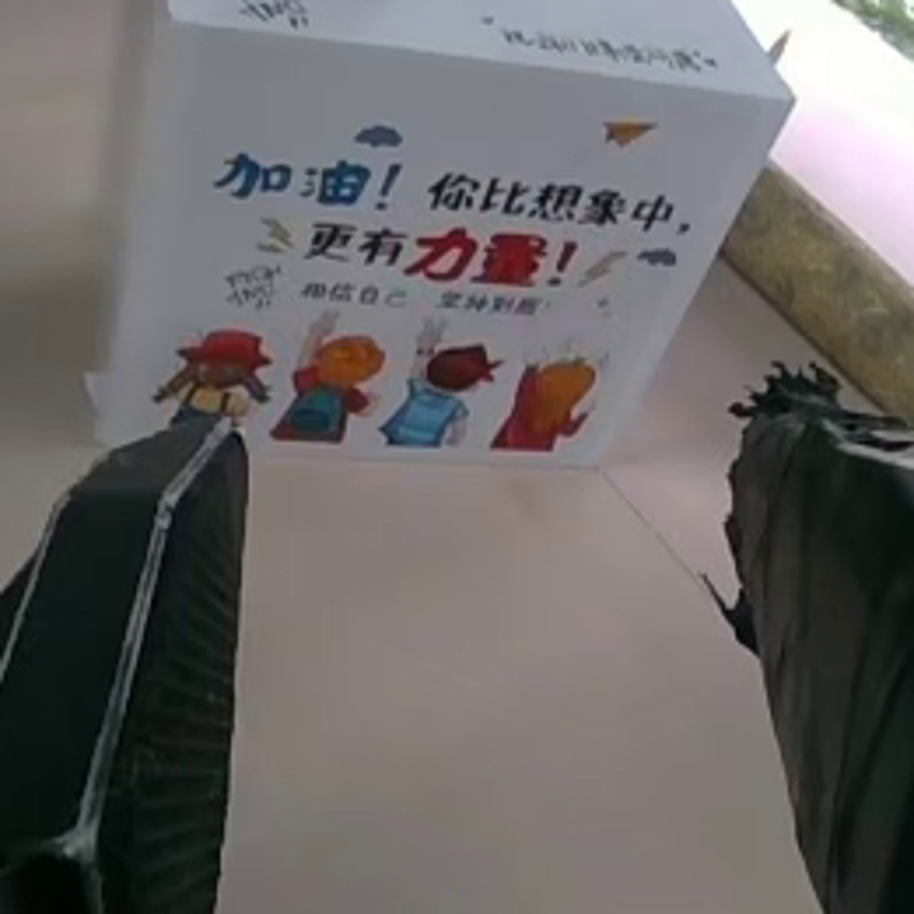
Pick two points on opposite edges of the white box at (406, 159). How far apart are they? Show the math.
Real span ≈ 17.3 cm
Opposite edges: (125, 134), (743, 189)
Span in pixels = sqrt((743 - 125)^2 + (189 - 134)^2) = 620 px
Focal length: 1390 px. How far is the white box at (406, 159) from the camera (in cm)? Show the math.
Distance from the camera = focal length * real span / span in pixels = 1390 * 17.3 / 620 = 38.8 cm
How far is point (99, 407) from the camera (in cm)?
41.2
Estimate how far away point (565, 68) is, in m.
0.36
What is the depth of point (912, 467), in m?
0.08
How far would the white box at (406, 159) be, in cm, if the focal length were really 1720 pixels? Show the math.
Distance from the camera = focal length * real span / span in pixels = 1720 * 17.3 / 620 = 48.0 cm
